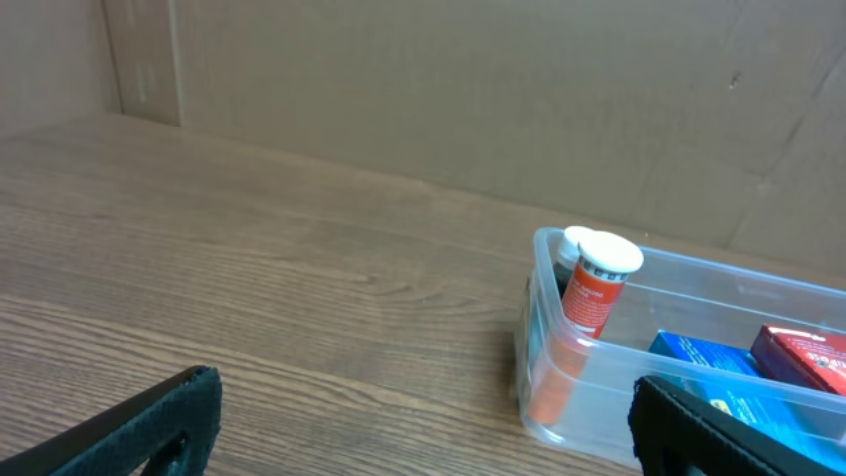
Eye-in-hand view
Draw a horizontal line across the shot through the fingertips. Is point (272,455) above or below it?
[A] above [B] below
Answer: B
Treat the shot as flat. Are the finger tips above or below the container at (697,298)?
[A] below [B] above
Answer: A
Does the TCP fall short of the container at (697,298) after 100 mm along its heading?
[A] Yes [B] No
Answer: A
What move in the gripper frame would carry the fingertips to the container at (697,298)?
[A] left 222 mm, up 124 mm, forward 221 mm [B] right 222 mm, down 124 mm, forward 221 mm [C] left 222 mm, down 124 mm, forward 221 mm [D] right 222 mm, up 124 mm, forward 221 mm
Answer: B
